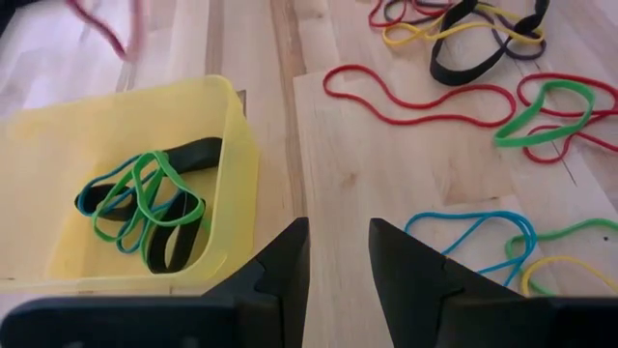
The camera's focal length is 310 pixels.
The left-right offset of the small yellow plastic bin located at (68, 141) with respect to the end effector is twenty-one centimetres to the left.
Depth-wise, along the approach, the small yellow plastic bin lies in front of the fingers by fifteen centimetres.
